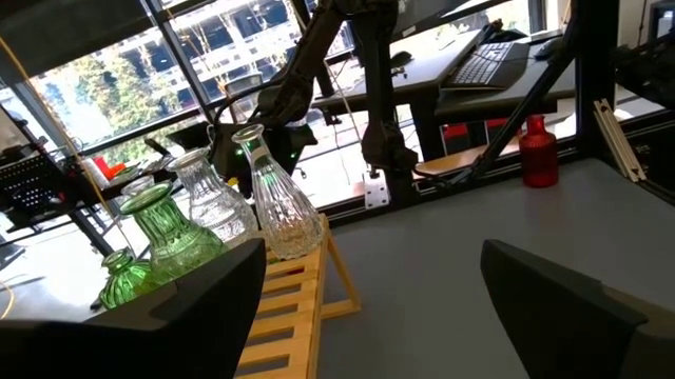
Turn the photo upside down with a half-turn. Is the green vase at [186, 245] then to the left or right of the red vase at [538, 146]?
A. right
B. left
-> A
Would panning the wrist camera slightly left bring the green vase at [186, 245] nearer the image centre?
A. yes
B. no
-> A
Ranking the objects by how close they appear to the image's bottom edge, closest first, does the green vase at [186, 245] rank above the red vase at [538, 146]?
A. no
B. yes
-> B
